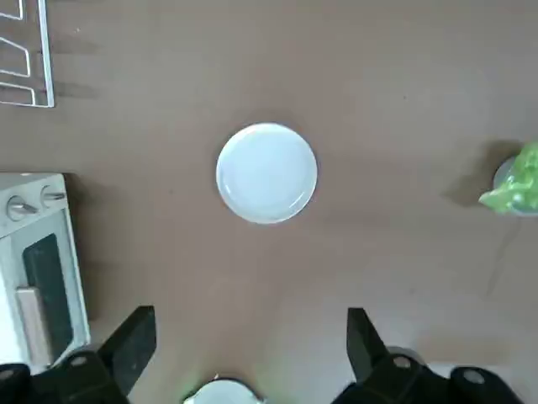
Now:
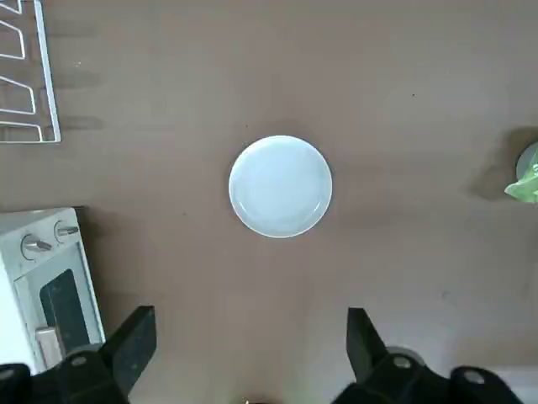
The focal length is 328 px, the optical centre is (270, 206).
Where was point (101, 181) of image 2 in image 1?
[91, 151]
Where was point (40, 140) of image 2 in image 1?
[33, 104]
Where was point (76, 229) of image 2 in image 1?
[63, 195]
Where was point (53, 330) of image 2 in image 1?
[33, 290]
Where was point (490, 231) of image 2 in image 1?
[462, 236]
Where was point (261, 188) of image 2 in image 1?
[247, 173]
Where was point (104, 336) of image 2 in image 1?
[84, 303]
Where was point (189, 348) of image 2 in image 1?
[165, 321]
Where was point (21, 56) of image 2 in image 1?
[19, 17]
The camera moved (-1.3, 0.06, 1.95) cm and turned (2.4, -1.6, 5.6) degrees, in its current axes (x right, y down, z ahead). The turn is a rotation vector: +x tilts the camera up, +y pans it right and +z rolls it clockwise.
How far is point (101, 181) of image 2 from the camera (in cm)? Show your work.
Match in image 1: (91, 151)
Lens distortion: small
Without the rotation = (91, 151) rotated by (-2.4, 1.6, -5.6) degrees = (100, 183)
Shift in y = 183 - 181 = 2 px, too small to triangulate
Estimated depth ≈ 59.3 cm
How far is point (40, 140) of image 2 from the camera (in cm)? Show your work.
Match in image 1: (33, 104)
Lens distortion: small
Without the rotation = (33, 104) rotated by (-2.4, 1.6, -5.6) degrees = (41, 143)
Shift in y = 143 - 140 = 3 px, too small to triangulate
Estimated depth ≈ 57.2 cm
